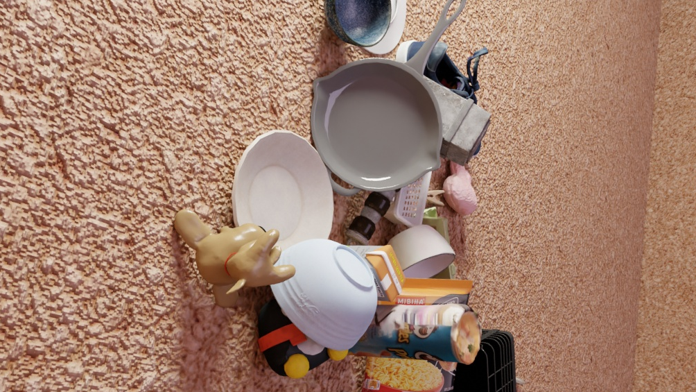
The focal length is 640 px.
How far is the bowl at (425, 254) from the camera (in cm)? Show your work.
Opposite edges: (400, 267), (449, 243)
Actual size ≈ 9.0 cm
Apparent size = √((449 − 400)² + (267 − 243)²) = 55 px
Depth = focal length × actual size ÷ apparent size = 640 × 9.0 ÷ 55 = 104.7 cm
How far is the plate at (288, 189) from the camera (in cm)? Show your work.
Opposite edges: (282, 130), (282, 249)
Actual size ≈ 15.6 cm
Apparent size = 249 − 130 = 119 px
Depth = focal length × actual size ÷ apparent size = 640 × 15.6 ÷ 119 = 83.9 cm
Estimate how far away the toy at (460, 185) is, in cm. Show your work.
Opposite edges: (450, 161), (467, 215)
Actual size ≈ 11.0 cm
Apparent size = √((467 − 450)² + (215 − 161)²) = 57 px
Depth = focal length × actual size ÷ apparent size = 640 × 11.0 ÷ 57 = 123.5 cm
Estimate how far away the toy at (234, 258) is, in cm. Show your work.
Opposite edges: (184, 210), (232, 307)
Actual size ≈ 12.2 cm
Apparent size = √((232 − 184)² + (307 − 210)²) = 108 px
Depth = focal length × actual size ÷ apparent size = 640 × 12.2 ÷ 108 = 72.3 cm
